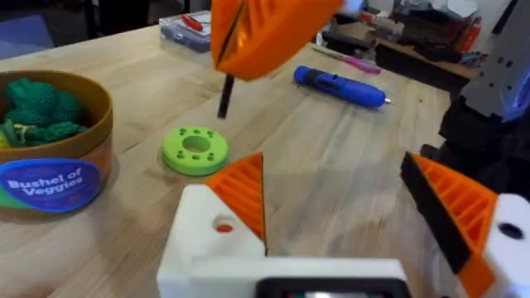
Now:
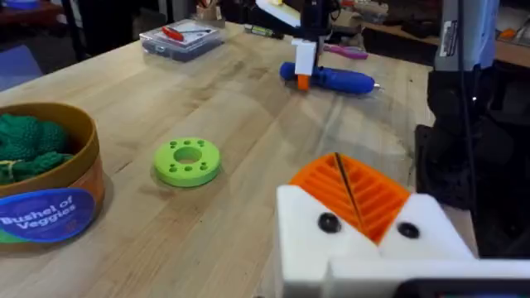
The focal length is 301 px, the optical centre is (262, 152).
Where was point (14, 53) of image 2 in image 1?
[28, 21]
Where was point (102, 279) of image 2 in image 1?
[100, 255]
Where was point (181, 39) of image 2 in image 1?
[200, 29]
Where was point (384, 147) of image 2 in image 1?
[389, 162]
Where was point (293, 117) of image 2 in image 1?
[303, 120]
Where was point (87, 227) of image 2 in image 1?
[89, 202]
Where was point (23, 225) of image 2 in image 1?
[29, 191]
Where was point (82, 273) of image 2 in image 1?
[80, 247]
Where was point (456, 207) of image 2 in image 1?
hidden
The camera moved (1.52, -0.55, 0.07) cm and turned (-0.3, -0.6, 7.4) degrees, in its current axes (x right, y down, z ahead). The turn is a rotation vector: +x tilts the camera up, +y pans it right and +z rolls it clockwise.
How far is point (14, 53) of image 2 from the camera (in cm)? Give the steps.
In image 1: (28, 21)
Lens distortion: small
Without the rotation = (28, 21) rotated by (0.3, 0.6, -7.4) degrees = (18, 51)
Parallax in x = 18 - 14 = 4 px, too small to triangulate
Depth by eye ~ 134.3 cm
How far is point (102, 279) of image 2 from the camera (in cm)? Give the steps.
In image 1: (100, 255)
Lens distortion: small
Without the rotation = (100, 255) rotated by (0.3, 0.6, -7.4) degrees = (119, 272)
Parallax in x = 119 - 102 = 17 px
Pixels from centre = 119 - 262 = -143 px
Depth = (focal length * move right - pixels from centre * move ahead) / parallax = (301 * 1.52 - (-143) * 0.07) / 17 = (457.52 - (-10.01)) / 17 = 467.53 / 17 = 27.5 cm
